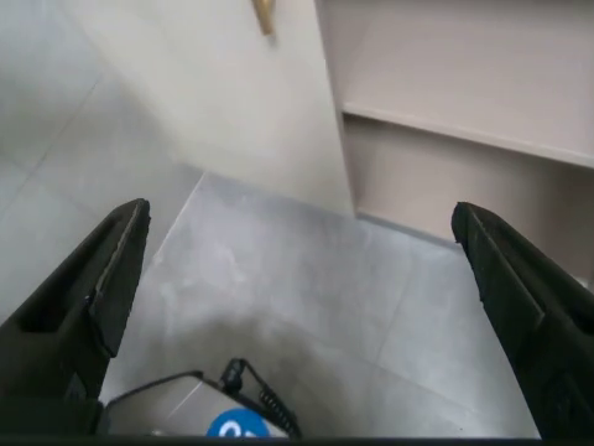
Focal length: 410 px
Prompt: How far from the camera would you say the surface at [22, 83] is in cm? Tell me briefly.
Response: 54cm from the camera.

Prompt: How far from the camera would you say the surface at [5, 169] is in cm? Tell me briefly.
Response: 56cm from the camera.

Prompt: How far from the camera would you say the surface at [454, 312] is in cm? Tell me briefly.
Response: 76cm from the camera.

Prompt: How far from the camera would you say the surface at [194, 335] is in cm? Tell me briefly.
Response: 87cm from the camera.

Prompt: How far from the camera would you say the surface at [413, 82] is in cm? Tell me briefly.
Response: 53cm from the camera.

